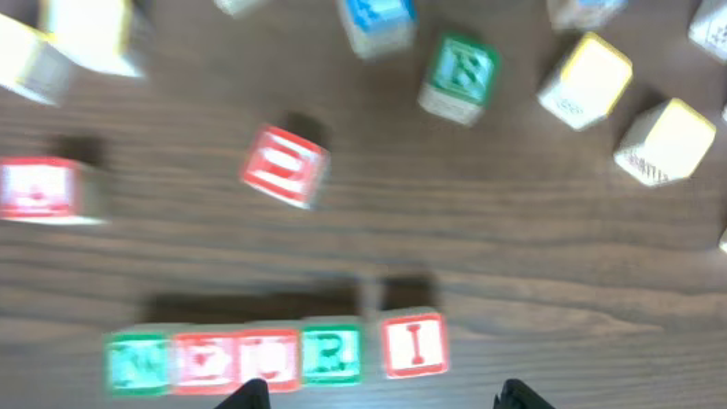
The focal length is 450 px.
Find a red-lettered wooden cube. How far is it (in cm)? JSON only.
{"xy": [288, 162], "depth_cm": 21.8}
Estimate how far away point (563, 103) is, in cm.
24.5
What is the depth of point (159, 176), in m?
0.243
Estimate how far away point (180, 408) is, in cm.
24.1
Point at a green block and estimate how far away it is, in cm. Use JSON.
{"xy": [136, 350], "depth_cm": 21.1}
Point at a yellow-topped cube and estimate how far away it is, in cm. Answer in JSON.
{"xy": [670, 136], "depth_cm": 23.1}
